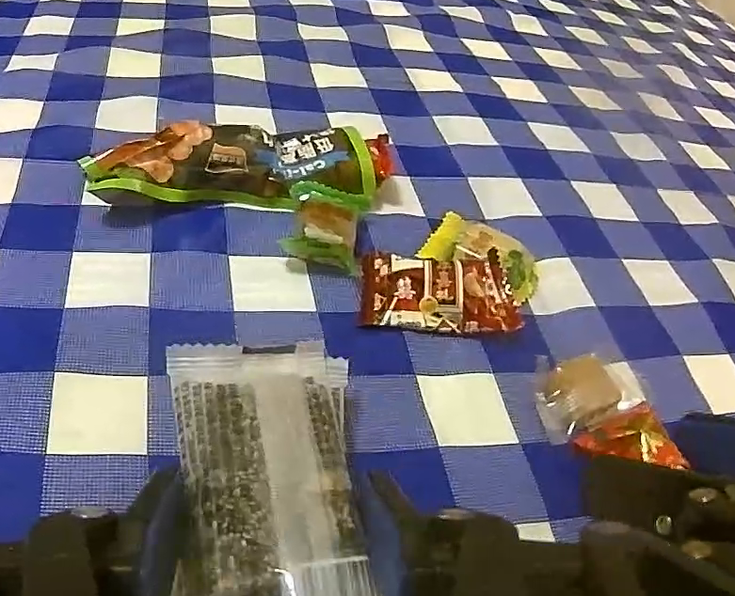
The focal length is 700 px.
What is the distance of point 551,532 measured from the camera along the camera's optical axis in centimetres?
18.2

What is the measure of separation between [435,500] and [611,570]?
0.102 meters

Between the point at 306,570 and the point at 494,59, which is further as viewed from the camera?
the point at 494,59

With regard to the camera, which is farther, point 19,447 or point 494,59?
point 494,59

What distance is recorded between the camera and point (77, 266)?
0.712ft

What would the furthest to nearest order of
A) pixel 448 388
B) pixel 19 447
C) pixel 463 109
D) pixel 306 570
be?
1. pixel 463 109
2. pixel 448 388
3. pixel 19 447
4. pixel 306 570

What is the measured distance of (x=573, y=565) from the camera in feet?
0.293

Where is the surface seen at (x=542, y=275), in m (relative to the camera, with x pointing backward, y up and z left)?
(-0.264, 0.009, -0.067)

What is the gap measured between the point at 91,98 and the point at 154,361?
6.42 inches

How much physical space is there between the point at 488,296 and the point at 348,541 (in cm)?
11.8

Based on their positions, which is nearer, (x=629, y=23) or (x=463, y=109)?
(x=463, y=109)

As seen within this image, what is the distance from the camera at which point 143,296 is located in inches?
8.44

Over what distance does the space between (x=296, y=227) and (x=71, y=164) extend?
98mm

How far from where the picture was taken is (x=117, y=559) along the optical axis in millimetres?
90

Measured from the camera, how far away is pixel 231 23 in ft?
1.264

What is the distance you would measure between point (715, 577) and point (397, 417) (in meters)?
0.128

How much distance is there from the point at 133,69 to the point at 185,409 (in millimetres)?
231

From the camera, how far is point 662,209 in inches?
12.64

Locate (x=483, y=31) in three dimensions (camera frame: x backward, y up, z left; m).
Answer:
(-0.448, 0.179, -0.082)

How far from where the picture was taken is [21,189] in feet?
0.787

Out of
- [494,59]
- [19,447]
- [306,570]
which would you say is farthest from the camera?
[494,59]

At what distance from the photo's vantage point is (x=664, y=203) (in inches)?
12.80

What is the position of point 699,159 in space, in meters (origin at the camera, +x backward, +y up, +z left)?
(-0.375, 0.080, -0.197)
